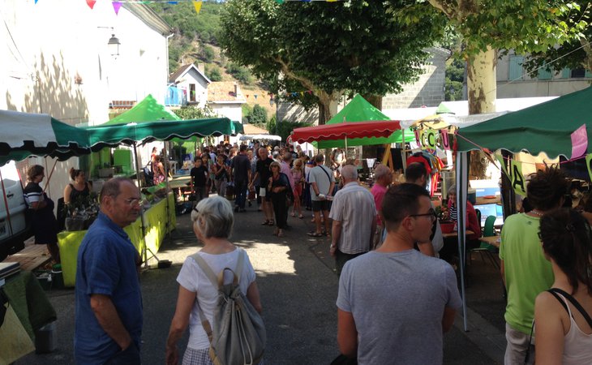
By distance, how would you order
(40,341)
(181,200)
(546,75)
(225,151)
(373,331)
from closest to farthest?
1. (373,331)
2. (40,341)
3. (181,200)
4. (225,151)
5. (546,75)

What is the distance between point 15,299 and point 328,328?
3.19 meters

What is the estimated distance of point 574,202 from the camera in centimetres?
870

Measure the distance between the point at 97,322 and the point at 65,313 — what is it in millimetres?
4179

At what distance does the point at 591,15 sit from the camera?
1429 cm

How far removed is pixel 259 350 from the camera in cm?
293

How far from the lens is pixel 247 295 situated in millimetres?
3172

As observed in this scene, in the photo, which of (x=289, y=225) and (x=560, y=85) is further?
(x=560, y=85)

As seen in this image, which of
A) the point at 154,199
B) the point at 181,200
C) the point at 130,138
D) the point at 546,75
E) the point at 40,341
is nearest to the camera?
the point at 40,341

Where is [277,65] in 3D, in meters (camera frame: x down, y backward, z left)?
(-5.82, -27.61, 0.91)

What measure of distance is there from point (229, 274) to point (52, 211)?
665 centimetres

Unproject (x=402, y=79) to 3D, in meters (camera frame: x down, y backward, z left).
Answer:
(-3.94, -21.19, -4.06)

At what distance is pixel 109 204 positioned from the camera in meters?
3.20

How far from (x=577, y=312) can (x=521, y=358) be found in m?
1.20

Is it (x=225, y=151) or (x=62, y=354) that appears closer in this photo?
(x=62, y=354)

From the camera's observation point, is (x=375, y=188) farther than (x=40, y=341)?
Yes

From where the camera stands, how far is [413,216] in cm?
250

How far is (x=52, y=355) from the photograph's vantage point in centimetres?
540

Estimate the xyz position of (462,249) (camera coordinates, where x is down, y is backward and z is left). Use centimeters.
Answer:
(73, -610, -183)

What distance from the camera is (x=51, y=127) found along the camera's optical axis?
5.99m

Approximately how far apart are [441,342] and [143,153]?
24380 mm

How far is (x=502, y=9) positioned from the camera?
10320 millimetres

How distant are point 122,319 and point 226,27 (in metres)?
25.2
